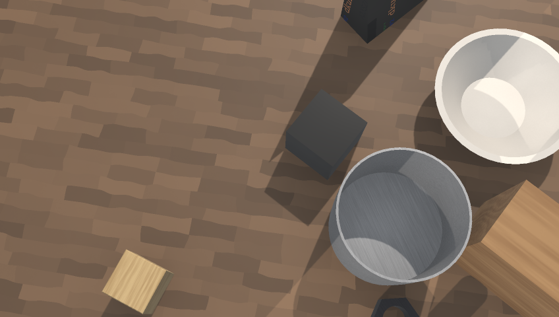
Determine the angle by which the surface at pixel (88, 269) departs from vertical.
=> About 90 degrees.
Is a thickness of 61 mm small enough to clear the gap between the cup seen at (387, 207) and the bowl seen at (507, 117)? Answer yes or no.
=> No.
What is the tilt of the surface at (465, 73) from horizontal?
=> About 49 degrees.
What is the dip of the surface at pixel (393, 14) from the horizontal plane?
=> About 78 degrees.
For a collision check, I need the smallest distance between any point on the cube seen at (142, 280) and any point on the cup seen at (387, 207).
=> About 101 mm.
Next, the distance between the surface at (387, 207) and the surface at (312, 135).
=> About 69 mm.
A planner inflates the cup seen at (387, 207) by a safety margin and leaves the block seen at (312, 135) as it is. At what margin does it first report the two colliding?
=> About 11 mm.
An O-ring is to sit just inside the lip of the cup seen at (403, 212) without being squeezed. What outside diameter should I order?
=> About 72 mm.
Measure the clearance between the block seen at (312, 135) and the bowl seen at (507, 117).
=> About 49 mm.
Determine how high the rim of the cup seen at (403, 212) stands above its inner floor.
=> About 50 mm.
